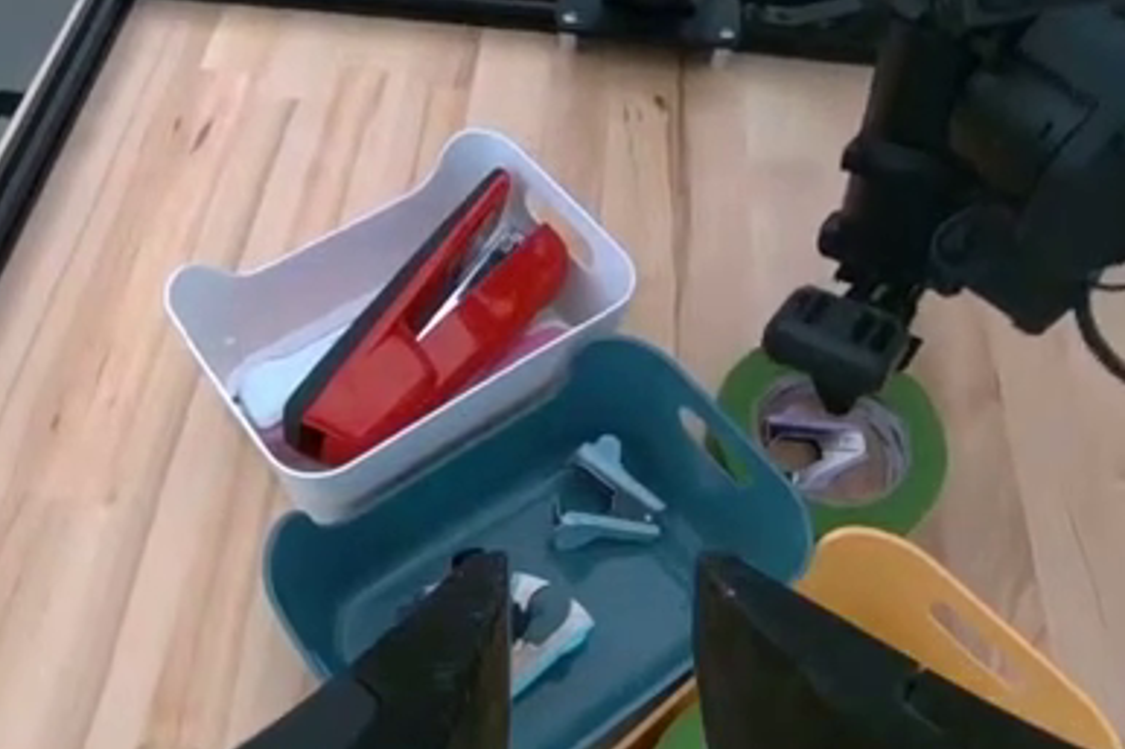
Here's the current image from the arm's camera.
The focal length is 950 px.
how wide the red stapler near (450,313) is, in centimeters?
5.8 centimeters
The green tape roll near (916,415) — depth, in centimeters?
48.9 centimeters
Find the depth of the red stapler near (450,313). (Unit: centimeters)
45.1 centimeters
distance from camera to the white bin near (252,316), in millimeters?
478 millimeters
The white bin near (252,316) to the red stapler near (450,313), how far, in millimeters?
106 millimeters
